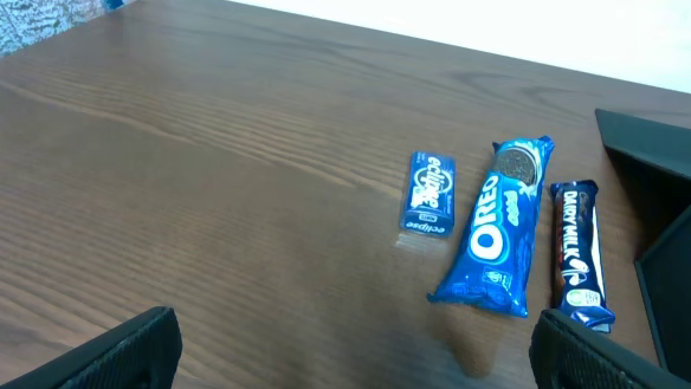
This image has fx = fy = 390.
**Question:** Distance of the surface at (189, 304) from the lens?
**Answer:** 24.7 centimeters

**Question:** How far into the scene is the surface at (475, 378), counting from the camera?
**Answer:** 22.4 centimeters

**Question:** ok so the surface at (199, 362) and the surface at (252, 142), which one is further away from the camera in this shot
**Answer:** the surface at (252, 142)

